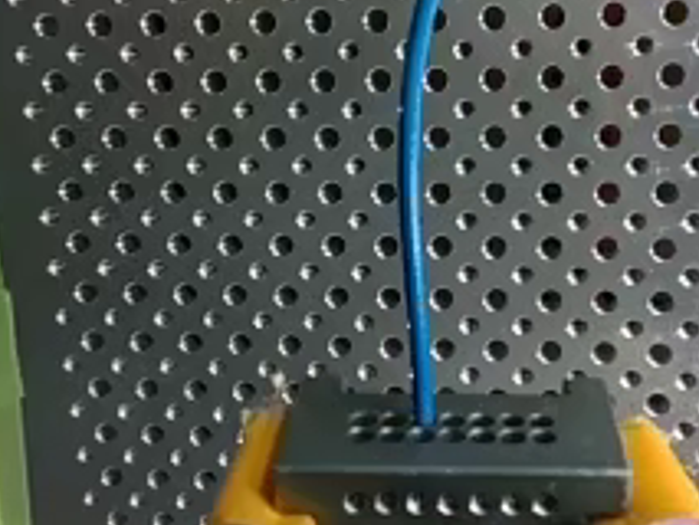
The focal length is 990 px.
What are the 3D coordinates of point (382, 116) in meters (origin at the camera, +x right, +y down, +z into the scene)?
(0.012, -0.051, 0.351)

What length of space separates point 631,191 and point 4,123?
232mm

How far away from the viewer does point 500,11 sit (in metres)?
0.337

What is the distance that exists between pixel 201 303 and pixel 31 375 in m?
0.081

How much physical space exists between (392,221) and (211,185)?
0.069m

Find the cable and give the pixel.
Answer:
(411, 129)

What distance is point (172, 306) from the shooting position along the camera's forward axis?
0.390m

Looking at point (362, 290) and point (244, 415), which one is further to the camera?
point (244, 415)

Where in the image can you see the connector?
(454, 451)

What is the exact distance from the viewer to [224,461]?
40.6 centimetres

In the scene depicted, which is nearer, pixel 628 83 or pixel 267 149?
pixel 628 83

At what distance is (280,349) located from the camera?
1.266 ft

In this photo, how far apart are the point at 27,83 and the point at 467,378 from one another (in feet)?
0.641

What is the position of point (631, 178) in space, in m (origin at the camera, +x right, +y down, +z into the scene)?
(0.098, -0.029, 0.339)

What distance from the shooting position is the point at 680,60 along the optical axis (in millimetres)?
325

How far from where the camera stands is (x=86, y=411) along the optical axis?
412mm

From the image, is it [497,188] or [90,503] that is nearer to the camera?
[497,188]

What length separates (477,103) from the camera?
34.4cm

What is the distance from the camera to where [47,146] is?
0.383 metres
